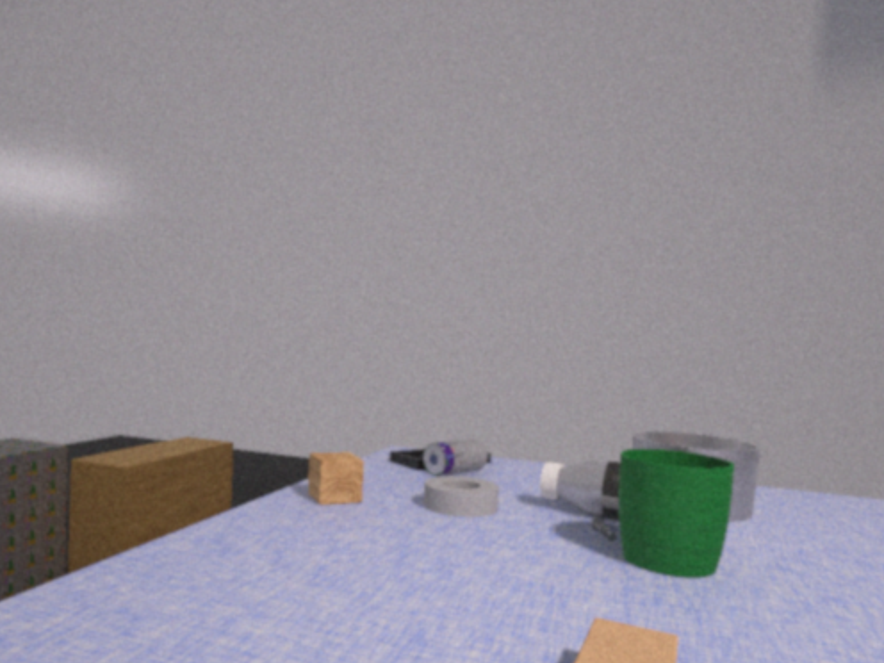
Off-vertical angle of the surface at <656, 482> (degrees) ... 1
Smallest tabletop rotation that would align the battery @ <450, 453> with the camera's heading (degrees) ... 47
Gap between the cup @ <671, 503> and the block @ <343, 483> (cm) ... 20.3
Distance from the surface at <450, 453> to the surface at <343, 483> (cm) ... 15.7
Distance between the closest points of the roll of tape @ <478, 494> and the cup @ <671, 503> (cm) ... 10.9
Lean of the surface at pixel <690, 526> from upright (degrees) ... 4
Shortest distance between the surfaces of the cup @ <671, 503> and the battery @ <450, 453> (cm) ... 22.7
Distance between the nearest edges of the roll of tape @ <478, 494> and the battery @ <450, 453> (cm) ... 7.7
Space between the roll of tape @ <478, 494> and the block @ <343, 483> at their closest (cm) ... 5.1
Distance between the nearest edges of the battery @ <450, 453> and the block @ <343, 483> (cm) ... 11.8
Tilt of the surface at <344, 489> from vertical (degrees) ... 0
